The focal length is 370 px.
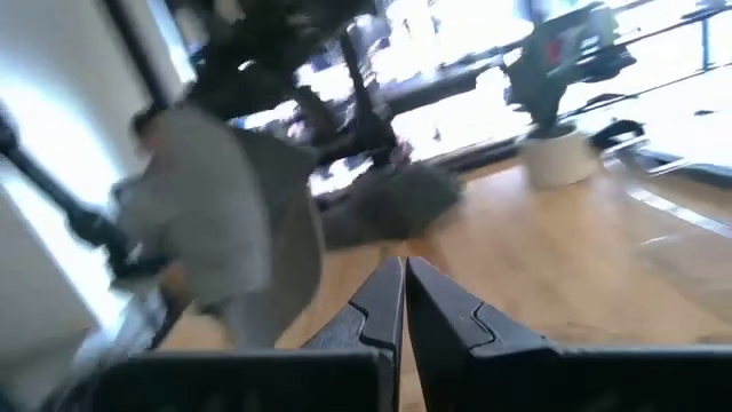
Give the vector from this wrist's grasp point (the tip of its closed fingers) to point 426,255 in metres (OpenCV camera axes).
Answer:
(0.066, 0.048, 0.400)

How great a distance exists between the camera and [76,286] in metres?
2.717

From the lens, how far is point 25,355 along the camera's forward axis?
2740mm

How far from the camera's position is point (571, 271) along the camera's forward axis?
0.378 meters

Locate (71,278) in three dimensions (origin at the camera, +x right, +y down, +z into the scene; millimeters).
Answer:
(-2204, 526, 2693)

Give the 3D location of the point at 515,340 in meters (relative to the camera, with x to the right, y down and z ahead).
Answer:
(0.024, 0.022, 0.060)

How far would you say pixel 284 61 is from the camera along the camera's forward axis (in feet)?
0.965

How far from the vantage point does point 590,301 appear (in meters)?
0.331

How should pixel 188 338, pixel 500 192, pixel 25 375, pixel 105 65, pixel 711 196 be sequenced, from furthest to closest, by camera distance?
pixel 105 65
pixel 25 375
pixel 500 192
pixel 188 338
pixel 711 196

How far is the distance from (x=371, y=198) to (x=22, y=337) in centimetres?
341.1

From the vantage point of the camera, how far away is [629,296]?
1.055 feet

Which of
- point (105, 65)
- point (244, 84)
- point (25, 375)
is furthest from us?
point (105, 65)

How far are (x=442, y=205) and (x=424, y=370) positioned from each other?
50.7 cm

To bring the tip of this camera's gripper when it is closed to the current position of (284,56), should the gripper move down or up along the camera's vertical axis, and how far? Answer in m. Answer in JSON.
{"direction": "up", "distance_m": 0.138}

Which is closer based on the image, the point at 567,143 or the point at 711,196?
the point at 711,196

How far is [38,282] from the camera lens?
2.616 m

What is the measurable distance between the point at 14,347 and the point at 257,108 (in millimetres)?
3598

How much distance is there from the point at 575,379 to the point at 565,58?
1.953ft

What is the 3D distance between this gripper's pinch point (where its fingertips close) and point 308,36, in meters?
0.249

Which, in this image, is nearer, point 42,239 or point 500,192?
point 500,192

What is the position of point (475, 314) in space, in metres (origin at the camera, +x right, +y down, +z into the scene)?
(0.020, 0.020, 0.069)

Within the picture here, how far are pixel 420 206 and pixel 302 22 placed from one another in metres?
0.344

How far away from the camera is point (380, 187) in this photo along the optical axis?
591 mm

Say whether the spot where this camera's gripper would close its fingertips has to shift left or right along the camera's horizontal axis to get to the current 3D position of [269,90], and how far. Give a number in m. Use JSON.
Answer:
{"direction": "left", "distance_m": 0.092}

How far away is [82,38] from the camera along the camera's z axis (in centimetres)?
291.1

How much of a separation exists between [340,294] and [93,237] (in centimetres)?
61.6

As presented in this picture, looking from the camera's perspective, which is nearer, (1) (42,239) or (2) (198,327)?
(2) (198,327)
